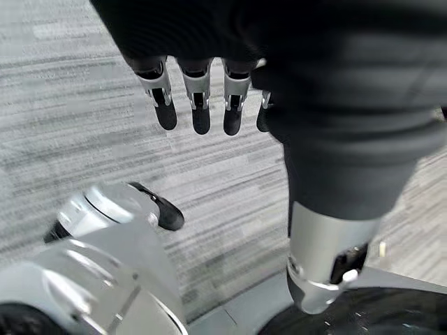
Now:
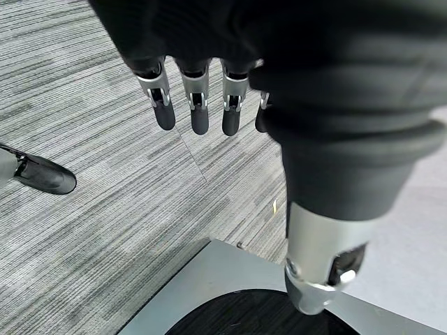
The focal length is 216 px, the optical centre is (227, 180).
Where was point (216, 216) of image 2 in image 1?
hidden
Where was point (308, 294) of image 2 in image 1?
on the gripper
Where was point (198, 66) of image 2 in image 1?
on the gripper
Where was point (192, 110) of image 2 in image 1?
on the gripper
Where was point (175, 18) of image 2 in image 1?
on the gripper
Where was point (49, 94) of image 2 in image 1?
hidden
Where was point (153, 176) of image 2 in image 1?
[277, 179]
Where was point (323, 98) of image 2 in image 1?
on the gripper
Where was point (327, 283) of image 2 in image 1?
on the gripper
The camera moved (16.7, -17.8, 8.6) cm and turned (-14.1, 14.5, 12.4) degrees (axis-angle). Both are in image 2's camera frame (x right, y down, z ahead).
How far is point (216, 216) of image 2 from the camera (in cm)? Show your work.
In image 1: hidden, so can't triangulate
Estimated depth ≈ 73.2 cm
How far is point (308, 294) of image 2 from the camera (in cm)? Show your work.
In image 1: it moves with the camera, so can't triangulate
Estimated depth ≈ 8.3 cm
